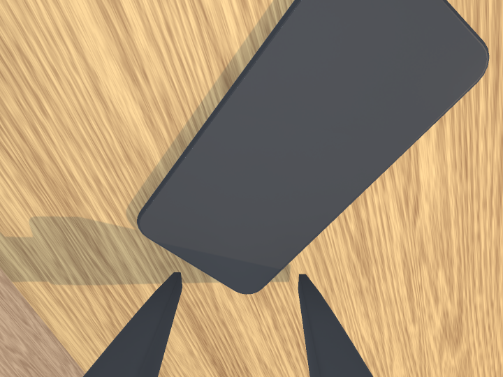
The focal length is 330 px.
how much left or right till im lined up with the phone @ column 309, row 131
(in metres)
0.032 m right
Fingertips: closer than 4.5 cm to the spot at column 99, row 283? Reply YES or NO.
NO
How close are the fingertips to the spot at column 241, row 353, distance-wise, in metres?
0.065 m
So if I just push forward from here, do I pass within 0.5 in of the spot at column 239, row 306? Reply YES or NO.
NO
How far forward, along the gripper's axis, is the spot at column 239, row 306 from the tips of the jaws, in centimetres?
0.6 cm
